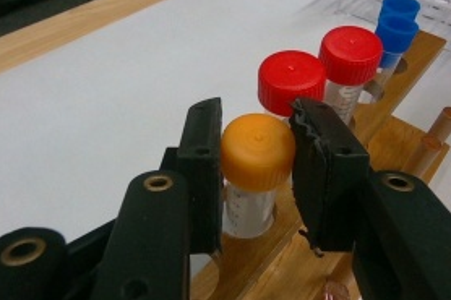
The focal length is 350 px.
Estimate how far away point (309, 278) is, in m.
0.178
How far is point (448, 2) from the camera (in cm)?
31.1
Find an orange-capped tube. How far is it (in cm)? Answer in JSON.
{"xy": [258, 143], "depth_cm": 8.9}
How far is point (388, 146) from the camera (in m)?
0.240
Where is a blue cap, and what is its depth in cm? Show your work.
Pixel: (396, 30)
Edges: (382, 67), (402, 17)
Size in the image = √((402 - 382)² + (67 - 17)²) = 54 px
True size ≈ 2.3 cm
Distance from the camera = focal length · true size / size in the image = 350 · 2.3 / 54 = 14.9 cm
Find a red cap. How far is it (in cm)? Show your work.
Pixel: (291, 73)
Edges: (258, 83), (325, 83)
Size in the image = 325 - 258 = 67 px
True size ≈ 1.8 cm
Distance from the camera = focal length · true size / size in the image = 350 · 1.8 / 67 = 9.4 cm
